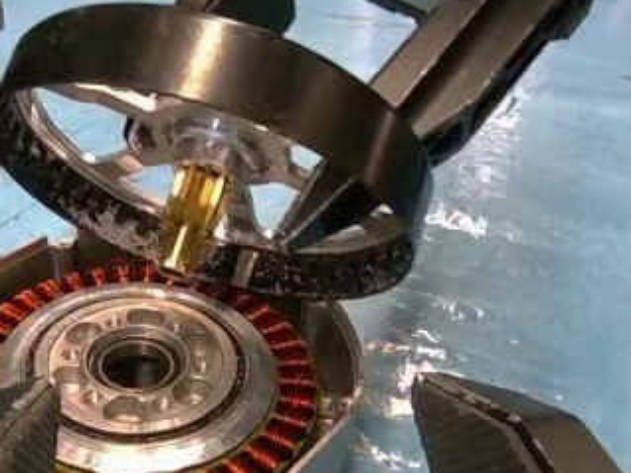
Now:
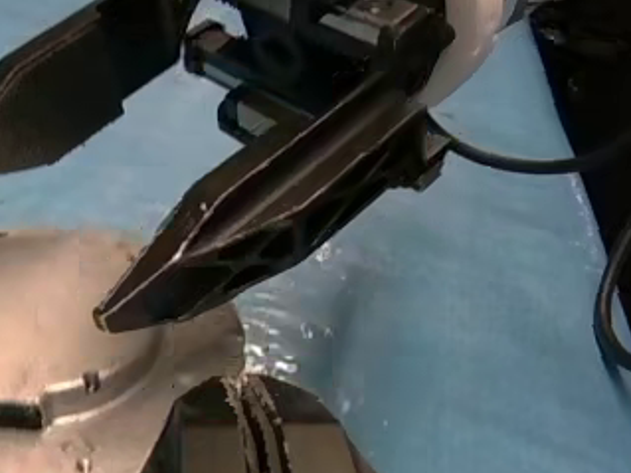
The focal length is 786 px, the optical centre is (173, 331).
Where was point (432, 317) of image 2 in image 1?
[608, 294]
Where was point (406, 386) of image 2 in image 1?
[574, 369]
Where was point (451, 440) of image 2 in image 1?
out of view
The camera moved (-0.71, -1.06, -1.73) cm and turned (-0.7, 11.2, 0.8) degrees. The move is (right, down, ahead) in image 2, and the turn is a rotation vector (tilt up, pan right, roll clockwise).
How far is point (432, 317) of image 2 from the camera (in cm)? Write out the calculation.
In image 1: (608, 294)
Lens distortion: small
Without the rotation = (608, 294) rotated by (0.7, -11.2, -0.8) degrees = (424, 283)
Disparity in y = 283 − 317 = -34 px
Pixels from centre = 283 − 331 = -48 px
Depth = (focal length × move down − pixels from centre × move ahead) / disparity = (786 × (-1.06) − (-48) × (-1.73)) / (-34) = (-833.16 − 83.04) / (-34) = -916.2 / (-34) = 26.9 cm
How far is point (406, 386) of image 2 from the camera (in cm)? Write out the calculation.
In image 1: (574, 369)
Lens distortion: small
Without the rotation = (574, 369) rotated by (0.7, -11.2, -0.8) degrees = (396, 353)
Disparity in y = 353 − 386 = -33 px
Pixels from centre = 353 − 331 = 22 px
Depth = (focal length × move down − pixels from centre × move ahead) / disparity = (786 × (-1.06) − 22 × (-1.73)) / (-33) = (-833.16 − (-38.06)) / (-33) = -795.1 / (-33) = 24.1 cm
